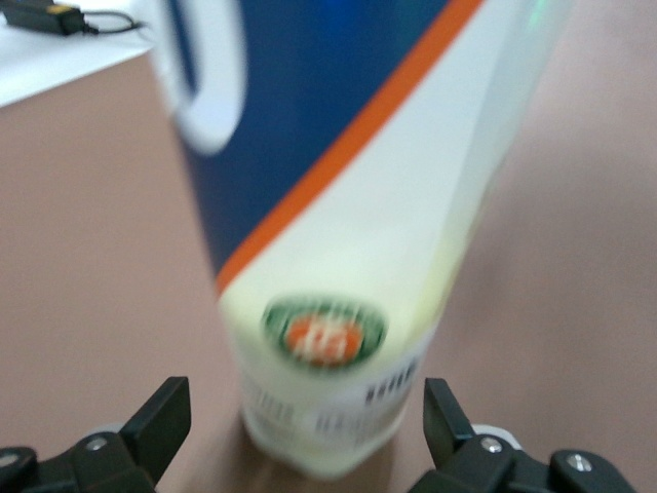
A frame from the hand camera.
[request] Can you tell how far pixel x=274, y=87 is from the camera?
[reply] about 2.9 inches
[request] What distance is pixel x=442, y=230 from the camera at?
[reply] about 3.7 inches
[request] Please report the distance between the lens and pixel x=25, y=472.
[reply] about 3.7 inches
[request] Who is nearer to the camera, pixel x=487, y=35 or pixel x=37, y=416?
[reply] pixel x=487, y=35
